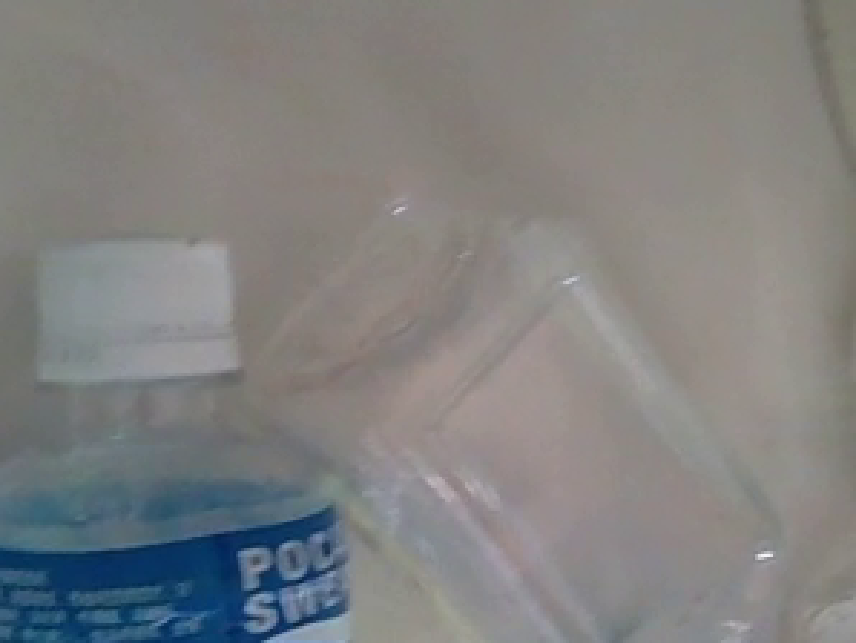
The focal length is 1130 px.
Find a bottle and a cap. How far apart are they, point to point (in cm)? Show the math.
Bottle: at (147, 578), depth ≈ 15.6 cm
Cap: at (127, 311), depth ≈ 16.5 cm
Gap across the image ≈ 3.9 cm
Depth gap = 16.5 − 15.6 = 0.9 cm
Distance = √(gap across the image² + depth gap²) = √(3.9² + 0.9²) = 4.0 cm
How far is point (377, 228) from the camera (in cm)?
22.6
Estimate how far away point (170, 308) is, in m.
0.166
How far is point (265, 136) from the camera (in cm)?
21.4
